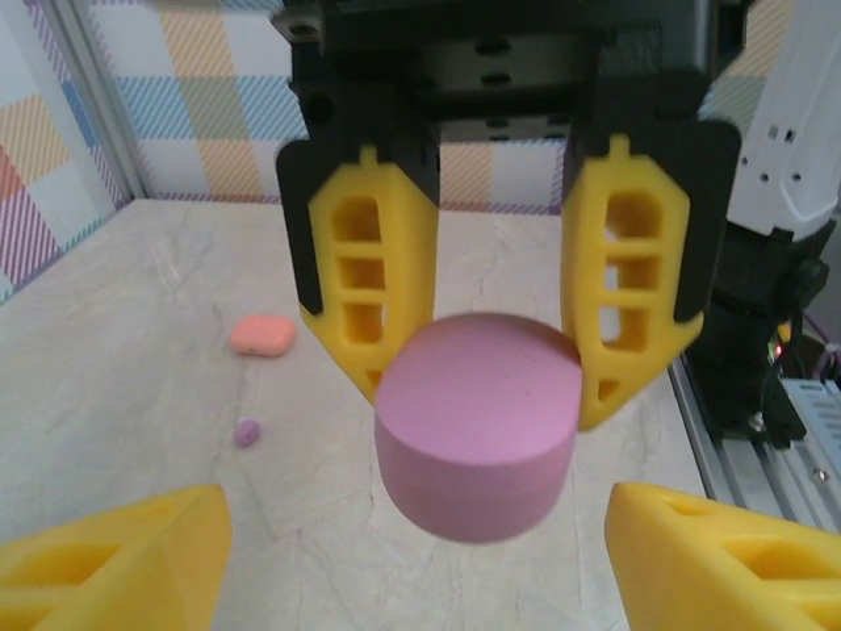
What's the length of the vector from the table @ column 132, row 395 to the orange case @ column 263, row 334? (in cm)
about 12.6 cm
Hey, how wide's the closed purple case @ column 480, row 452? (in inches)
about 1.5 in
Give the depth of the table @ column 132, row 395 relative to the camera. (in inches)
about 18.1 in
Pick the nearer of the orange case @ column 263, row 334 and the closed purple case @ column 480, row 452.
the closed purple case
